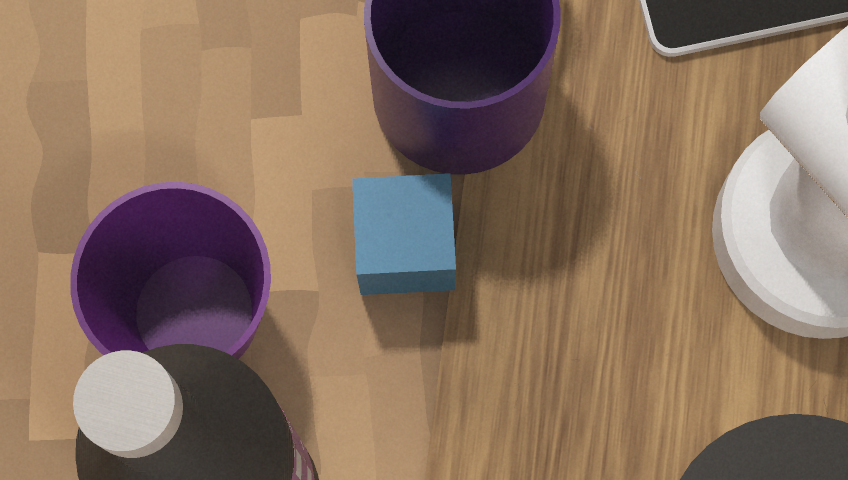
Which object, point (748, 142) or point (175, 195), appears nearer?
point (175, 195)

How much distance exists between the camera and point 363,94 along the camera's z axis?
0.845m

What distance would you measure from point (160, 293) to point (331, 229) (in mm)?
87

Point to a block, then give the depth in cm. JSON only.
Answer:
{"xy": [404, 234], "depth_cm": 77.9}

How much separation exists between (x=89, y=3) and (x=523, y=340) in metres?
0.275

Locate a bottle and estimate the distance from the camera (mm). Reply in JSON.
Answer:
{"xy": [182, 422], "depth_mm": 529}

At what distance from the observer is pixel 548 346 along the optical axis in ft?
2.664

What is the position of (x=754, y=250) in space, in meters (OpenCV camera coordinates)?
(0.151, 0.005, 0.786)

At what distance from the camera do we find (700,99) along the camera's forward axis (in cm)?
84.1

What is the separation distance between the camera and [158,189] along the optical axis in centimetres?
75.3

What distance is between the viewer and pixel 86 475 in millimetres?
605

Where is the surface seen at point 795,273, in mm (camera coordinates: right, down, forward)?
(170, 15, 784)

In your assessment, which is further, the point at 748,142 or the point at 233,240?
the point at 748,142

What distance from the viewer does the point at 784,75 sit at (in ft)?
2.766

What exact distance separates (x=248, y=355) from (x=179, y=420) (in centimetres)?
29.5

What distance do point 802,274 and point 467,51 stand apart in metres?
0.195

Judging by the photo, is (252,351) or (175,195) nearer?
(175,195)

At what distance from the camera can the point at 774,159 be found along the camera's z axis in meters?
0.797

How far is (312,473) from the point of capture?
753mm
